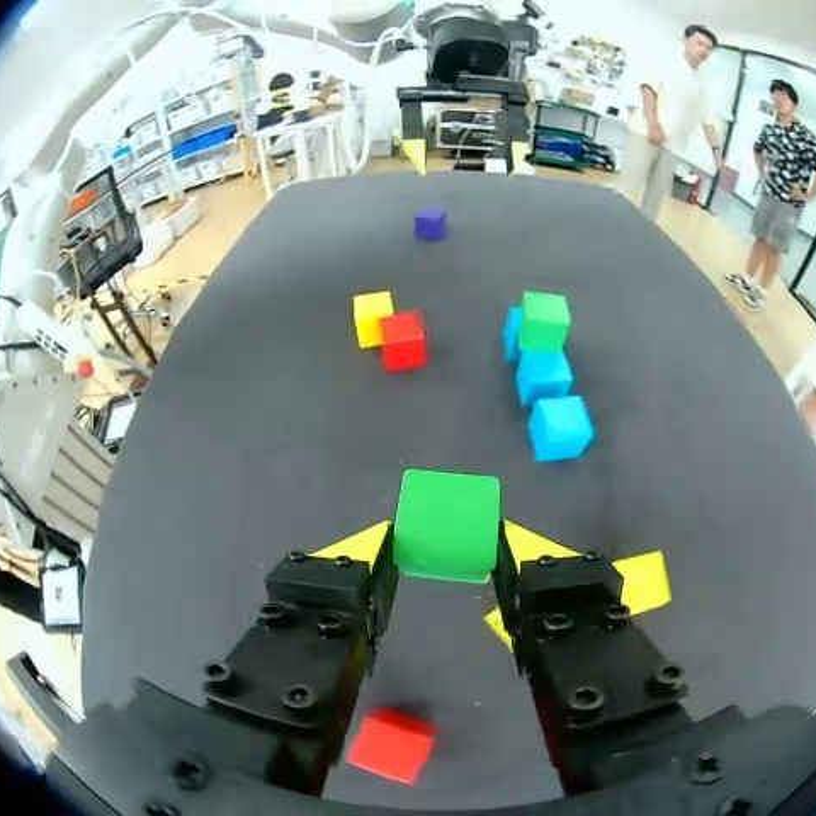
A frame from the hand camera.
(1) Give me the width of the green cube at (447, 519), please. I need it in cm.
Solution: Approx. 2.9 centimeters
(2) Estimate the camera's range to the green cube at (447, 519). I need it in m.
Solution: Approx. 0.094 meters
